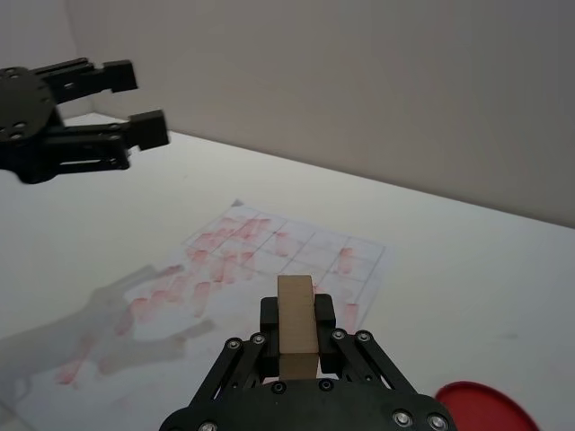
Q: please estimate depth for point [377, 278]
Reply in plain English.
A: Point [377, 278] sits about 32.8 cm away.
Q: Camera-to-point [29, 272] range? Reply in plain English.
A: Depth: 32.8 cm.
Q: What distance is point [131, 113] from the camera at? Reply in plain English.
A: I'd estimate 71.9 cm.
Q: Let me check the distance from point [131, 113] to point [29, 272]. Reply in plain English.
A: Somewhere around 47.8 cm.
